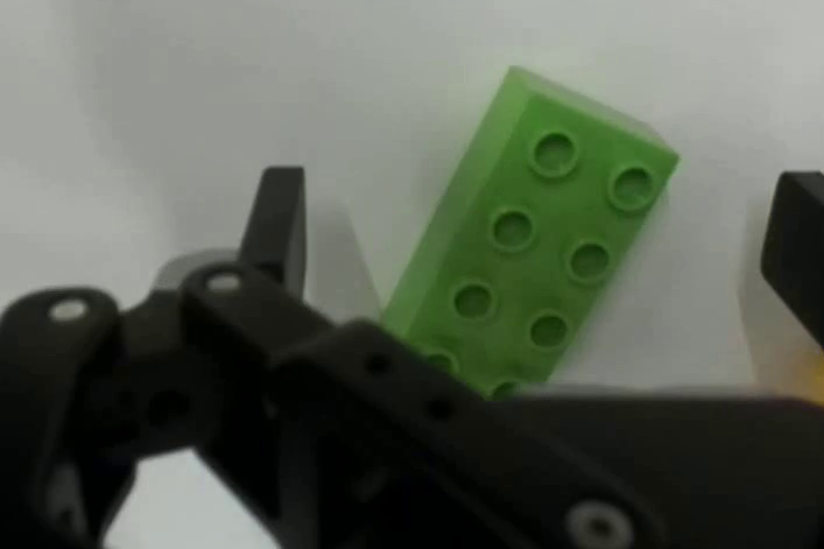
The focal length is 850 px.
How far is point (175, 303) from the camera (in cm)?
11.7
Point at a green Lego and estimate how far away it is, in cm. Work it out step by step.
Location: (567, 164)
Endpoints: (443, 196), (606, 281)
Span in pixels = √((606 - 443)² + (281 - 196)²) = 184 px
Physical span ≈ 3.5 cm
Depth = focal length × physical span / span in pixels = 850 × 3.5 / 184 = 16.2 cm
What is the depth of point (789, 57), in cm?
17.2
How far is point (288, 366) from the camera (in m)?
0.092
